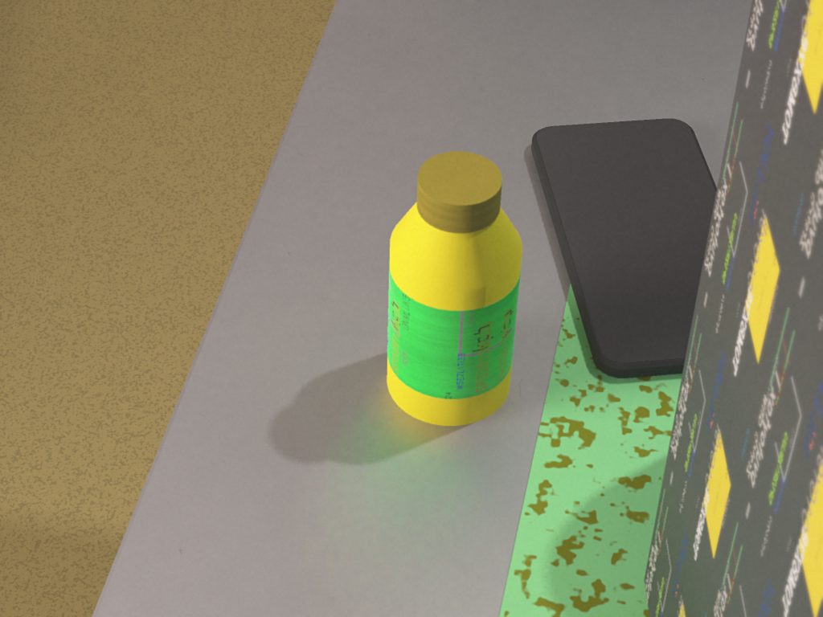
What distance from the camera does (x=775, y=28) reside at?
0.437 meters

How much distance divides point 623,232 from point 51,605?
1100 mm

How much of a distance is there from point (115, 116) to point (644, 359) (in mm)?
1653

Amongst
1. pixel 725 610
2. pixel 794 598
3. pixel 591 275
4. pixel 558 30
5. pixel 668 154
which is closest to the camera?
pixel 794 598

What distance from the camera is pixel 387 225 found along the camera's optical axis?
768 mm

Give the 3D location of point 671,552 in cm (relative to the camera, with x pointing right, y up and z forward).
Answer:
(8.4, -7.9, 57.8)

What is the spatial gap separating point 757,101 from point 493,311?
0.682 feet

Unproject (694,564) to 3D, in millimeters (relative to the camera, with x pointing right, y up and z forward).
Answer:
(85, -77, 539)

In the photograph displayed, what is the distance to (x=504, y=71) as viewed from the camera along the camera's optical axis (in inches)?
33.50

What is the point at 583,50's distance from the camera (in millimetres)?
865

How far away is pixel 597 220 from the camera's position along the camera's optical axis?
76.0 centimetres

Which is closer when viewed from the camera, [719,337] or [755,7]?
[755,7]

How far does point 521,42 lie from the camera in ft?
2.847

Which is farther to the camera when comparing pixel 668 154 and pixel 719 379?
pixel 668 154

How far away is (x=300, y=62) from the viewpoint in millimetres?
2357

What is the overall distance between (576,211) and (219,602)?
244mm

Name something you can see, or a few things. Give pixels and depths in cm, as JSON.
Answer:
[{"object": "bottle", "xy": [453, 294], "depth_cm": 63.7}]

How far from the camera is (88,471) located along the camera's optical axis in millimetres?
1837
